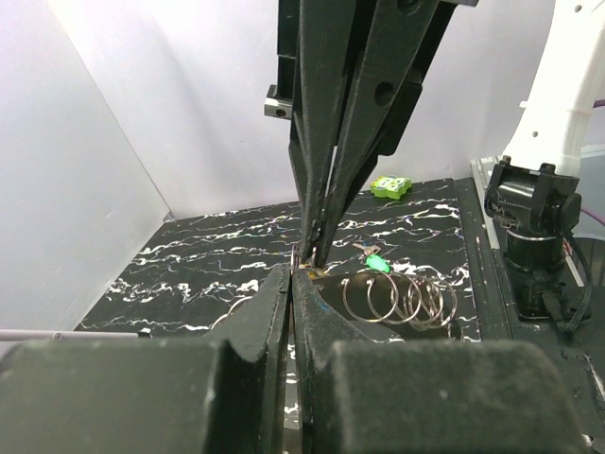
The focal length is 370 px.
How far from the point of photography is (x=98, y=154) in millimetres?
802

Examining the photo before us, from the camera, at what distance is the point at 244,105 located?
0.750m

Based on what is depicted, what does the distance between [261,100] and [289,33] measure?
59.9cm

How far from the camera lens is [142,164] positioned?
91.9 cm

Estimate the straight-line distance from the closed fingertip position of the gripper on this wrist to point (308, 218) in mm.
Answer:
29

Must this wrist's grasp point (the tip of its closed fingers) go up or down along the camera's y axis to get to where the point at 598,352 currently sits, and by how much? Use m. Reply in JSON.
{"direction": "down", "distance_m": 0.107}

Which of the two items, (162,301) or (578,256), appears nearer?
(578,256)

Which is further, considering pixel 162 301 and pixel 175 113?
pixel 175 113

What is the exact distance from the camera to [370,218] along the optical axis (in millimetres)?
685

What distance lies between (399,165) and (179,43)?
0.492m

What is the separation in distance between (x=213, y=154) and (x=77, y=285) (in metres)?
0.392

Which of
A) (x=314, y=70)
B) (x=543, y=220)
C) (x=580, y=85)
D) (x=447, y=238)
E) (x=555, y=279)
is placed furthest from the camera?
(x=447, y=238)

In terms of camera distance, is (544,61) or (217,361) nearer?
(217,361)

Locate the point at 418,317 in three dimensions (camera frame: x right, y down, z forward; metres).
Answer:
(0.052, 0.037, 0.156)

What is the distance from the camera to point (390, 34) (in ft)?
0.446

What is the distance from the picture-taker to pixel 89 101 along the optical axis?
0.788m

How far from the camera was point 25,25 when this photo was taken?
0.674m

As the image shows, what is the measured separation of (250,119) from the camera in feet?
2.517

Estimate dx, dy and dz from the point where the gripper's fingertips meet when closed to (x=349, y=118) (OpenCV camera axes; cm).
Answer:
(2.4, -6.4, 0.3)

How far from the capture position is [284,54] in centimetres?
17.2

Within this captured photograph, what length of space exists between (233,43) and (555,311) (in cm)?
65.4

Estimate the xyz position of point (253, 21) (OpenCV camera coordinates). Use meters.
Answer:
(-0.073, -0.367, 0.647)

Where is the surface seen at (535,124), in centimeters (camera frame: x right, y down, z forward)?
(25.5, -11.2, 38.9)

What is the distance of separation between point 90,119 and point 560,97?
82.9 cm

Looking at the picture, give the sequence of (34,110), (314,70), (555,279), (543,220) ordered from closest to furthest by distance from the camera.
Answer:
(314,70) → (543,220) → (555,279) → (34,110)

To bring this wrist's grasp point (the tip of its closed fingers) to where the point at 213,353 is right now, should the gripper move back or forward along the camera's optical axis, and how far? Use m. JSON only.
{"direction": "back", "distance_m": 0.110}

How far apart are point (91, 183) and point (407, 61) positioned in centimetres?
79.6
